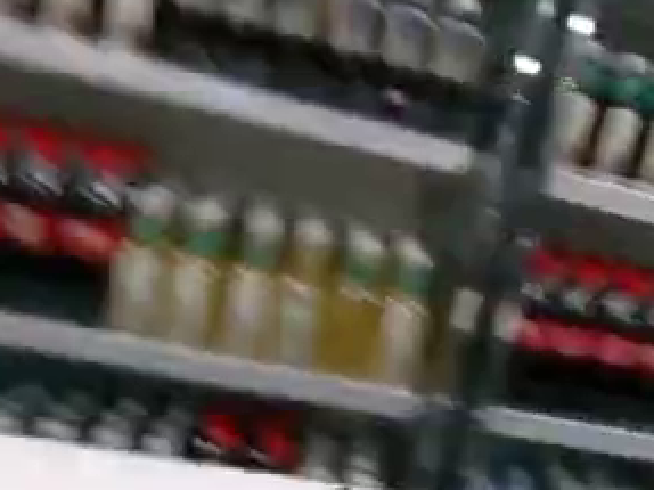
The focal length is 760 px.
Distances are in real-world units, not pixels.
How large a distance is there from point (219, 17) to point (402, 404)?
0.582 metres

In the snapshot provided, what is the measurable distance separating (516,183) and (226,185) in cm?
56.4

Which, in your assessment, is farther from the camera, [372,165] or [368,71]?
[372,165]

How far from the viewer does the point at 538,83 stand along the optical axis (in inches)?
37.35

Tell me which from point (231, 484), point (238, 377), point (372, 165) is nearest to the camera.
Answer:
point (231, 484)

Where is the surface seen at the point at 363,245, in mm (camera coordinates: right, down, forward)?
(56, 1, 1101)

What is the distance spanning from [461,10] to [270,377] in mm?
587

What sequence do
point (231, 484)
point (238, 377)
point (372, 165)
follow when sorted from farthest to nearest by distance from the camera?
point (372, 165) > point (238, 377) > point (231, 484)

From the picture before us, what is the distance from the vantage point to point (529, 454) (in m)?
1.276

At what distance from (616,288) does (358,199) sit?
18.79 inches

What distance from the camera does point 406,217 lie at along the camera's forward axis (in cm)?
134.0

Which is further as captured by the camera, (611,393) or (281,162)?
(281,162)

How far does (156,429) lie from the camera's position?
1.138m

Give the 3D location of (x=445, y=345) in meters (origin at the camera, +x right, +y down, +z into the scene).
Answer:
(0.161, 0.136, 1.008)

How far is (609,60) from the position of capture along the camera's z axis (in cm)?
110.1

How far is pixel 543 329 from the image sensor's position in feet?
3.562

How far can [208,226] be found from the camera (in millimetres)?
1078

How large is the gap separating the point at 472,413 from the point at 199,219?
18.02 inches

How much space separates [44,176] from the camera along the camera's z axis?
1.069 meters

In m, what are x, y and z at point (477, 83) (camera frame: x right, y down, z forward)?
(0.219, -0.233, 1.093)

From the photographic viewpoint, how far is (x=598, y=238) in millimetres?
1360

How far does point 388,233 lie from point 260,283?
0.769ft
